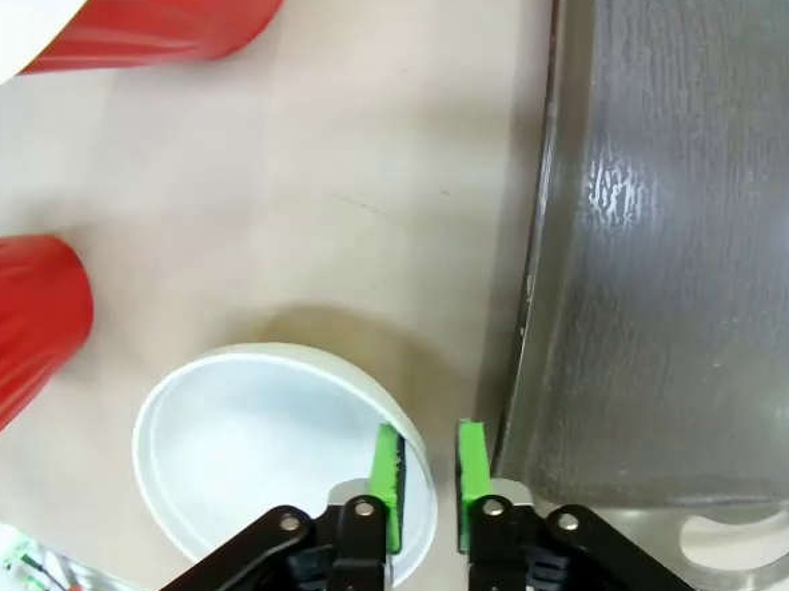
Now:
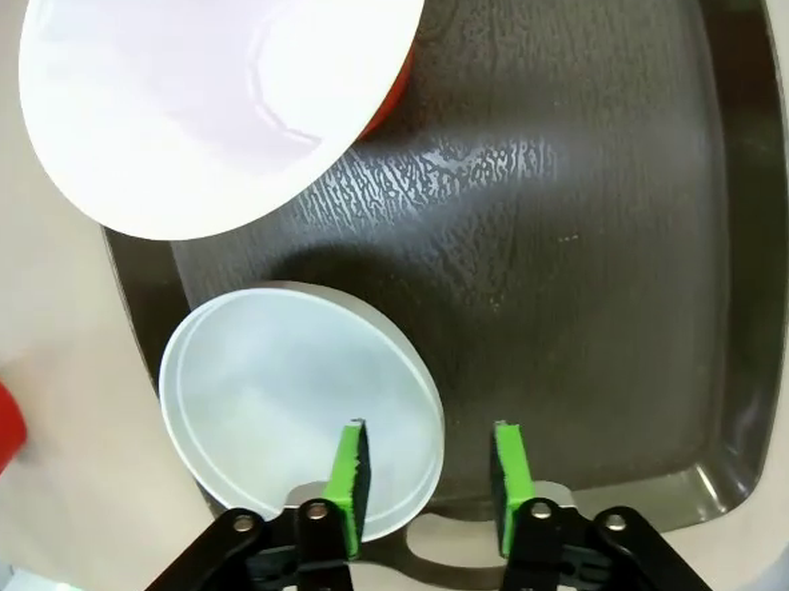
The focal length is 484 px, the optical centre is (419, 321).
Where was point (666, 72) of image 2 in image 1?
out of view
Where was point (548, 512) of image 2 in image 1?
on the gripper
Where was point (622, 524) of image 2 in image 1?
on the gripper
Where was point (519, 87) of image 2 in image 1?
out of view
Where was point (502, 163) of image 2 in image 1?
out of view
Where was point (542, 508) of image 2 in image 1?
on the gripper
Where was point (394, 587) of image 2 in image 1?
out of view
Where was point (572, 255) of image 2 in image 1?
out of view
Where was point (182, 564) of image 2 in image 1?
on the gripper
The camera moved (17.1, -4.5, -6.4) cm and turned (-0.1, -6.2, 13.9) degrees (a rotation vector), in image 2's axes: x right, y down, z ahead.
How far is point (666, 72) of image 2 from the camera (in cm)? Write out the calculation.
Same point in image 1: out of view, so can't triangulate
Estimated depth ≈ 15.7 cm
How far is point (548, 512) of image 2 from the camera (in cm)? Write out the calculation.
Same point in image 1: it moves with the camera, so can't triangulate
Estimated depth ≈ 10.8 cm
